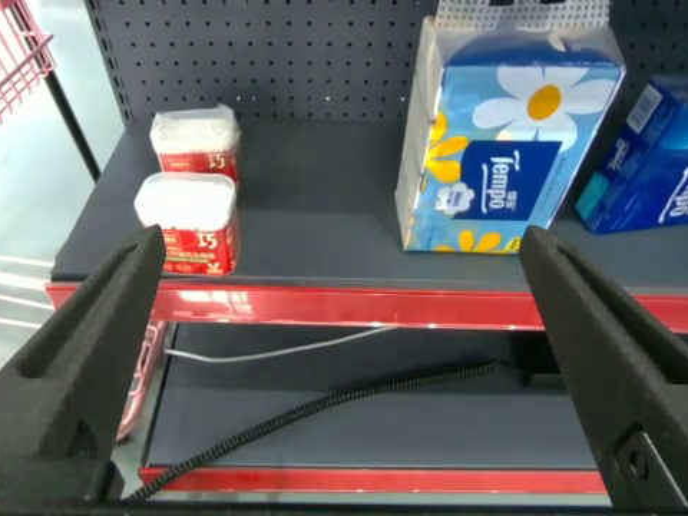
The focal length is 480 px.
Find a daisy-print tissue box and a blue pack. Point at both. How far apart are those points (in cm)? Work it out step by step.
Daisy-print tissue box: at (516, 86), depth ~ 36.7 cm
Blue pack: at (685, 155), depth ~ 45.9 cm
Gap in the image plane ~ 20.7 cm
Depth gap = 45.9 - 36.7 = 9.2 cm
Straight-line distance = sqrt(gap in the image plane**2 + depth gap**2) = sqrt(20.7**2 + 9.2**2) = 22.7 cm
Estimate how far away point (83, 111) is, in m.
1.749
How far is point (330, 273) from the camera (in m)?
0.488
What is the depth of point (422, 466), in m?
0.768
